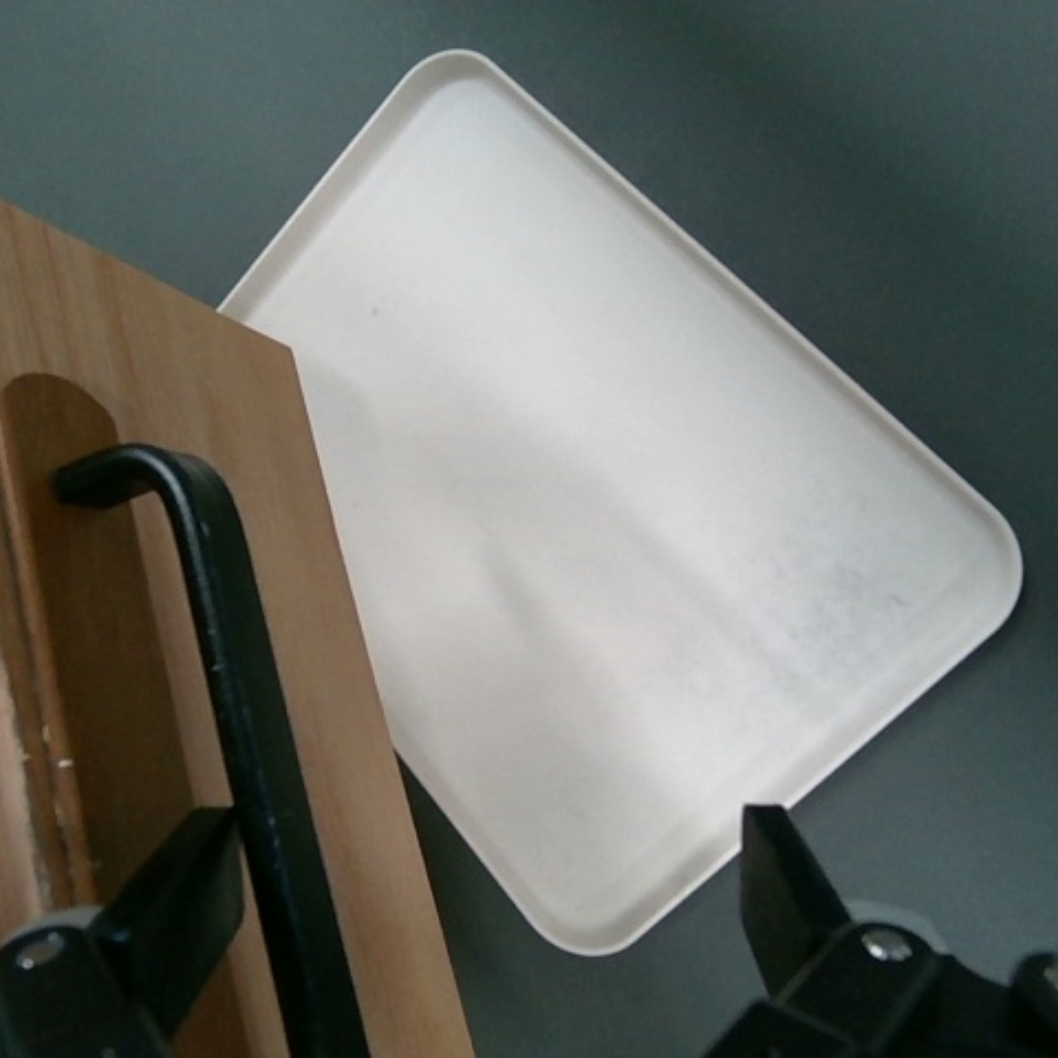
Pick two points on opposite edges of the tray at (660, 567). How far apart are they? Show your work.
Physical size ≈ 38.5 cm
Opposite edges: (281, 234), (823, 777)
Size in the image = √((823 - 281)² + (777 - 234)²) = 767 px
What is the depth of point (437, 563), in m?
0.42
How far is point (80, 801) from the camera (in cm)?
14.5
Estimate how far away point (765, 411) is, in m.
0.38
